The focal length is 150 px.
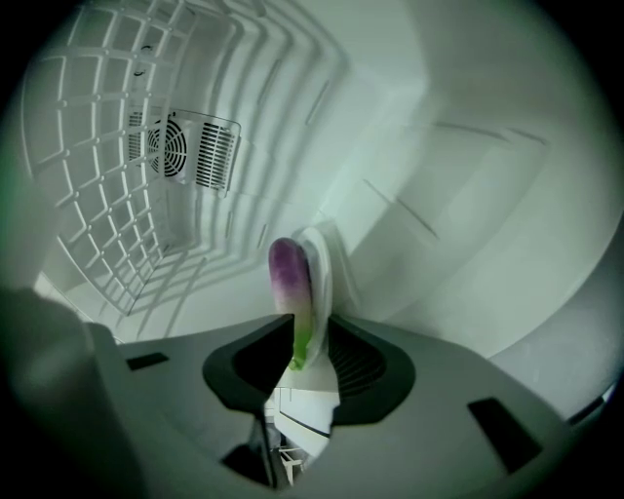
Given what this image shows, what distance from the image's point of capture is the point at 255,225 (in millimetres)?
233

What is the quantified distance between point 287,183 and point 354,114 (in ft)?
0.40

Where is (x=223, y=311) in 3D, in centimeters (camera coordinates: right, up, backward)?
(-13.6, -10.3, -20.2)

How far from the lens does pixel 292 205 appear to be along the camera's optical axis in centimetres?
21.2

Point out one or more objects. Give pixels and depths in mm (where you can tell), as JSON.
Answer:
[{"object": "white plate", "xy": [320, 268]}, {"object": "slotted fan vent", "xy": [181, 145]}, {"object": "eggplant", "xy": [290, 278], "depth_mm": 148}, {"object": "white wire grid shelf", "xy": [107, 145]}]

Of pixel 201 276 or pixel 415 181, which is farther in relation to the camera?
pixel 201 276

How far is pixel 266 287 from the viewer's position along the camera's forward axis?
264 millimetres

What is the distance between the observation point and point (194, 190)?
0.18 meters

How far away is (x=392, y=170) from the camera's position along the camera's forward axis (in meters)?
0.11

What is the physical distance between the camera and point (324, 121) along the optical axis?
0.14 meters

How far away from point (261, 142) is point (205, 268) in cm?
22.6

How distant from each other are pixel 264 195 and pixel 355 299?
17.8 cm

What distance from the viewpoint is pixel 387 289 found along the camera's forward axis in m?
0.08

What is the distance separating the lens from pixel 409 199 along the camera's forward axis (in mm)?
85

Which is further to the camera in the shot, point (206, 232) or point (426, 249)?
point (206, 232)

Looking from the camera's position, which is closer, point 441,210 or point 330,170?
point 441,210

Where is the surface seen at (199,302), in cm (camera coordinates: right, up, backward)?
(-17.3, -8.9, -19.1)

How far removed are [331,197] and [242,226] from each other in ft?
0.49
